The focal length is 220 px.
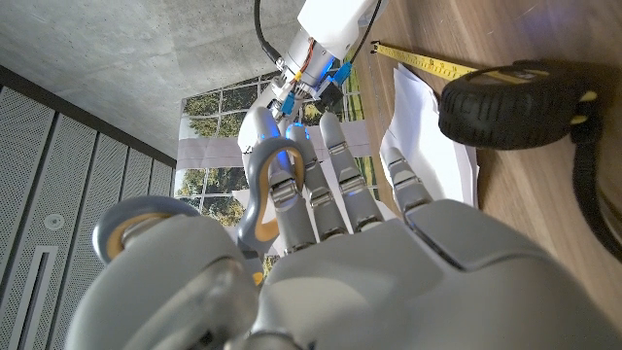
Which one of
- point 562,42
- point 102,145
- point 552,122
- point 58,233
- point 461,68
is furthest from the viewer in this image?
point 102,145

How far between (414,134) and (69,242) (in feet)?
5.36

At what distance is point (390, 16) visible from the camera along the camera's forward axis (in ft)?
1.37

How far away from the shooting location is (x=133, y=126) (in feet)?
4.71

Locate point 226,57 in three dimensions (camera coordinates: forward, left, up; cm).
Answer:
(102.8, 37.8, 53.5)

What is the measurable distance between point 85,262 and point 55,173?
1.488ft

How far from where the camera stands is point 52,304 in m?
1.02

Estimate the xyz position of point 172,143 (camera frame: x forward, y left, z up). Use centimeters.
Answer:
(167.4, 103.7, 26.2)

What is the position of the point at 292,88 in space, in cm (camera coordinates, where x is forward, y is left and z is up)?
(28.7, 1.9, 11.1)

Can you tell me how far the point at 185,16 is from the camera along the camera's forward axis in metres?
0.84

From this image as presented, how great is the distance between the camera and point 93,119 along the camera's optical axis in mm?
1302

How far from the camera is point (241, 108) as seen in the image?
3.399 ft

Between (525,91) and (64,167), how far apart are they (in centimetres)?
172.9

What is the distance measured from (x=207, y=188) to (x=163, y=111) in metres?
0.78

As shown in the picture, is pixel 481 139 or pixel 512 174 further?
pixel 512 174

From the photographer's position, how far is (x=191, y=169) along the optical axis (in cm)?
92.2

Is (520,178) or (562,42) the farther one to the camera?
(520,178)

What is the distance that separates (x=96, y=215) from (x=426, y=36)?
1.71 m

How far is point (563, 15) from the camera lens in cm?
12.7

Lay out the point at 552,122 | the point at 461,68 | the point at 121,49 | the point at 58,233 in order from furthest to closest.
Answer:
the point at 58,233 → the point at 121,49 → the point at 461,68 → the point at 552,122

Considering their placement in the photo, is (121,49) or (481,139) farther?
(121,49)

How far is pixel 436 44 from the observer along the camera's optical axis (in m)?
0.27

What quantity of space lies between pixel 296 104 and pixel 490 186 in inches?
9.39
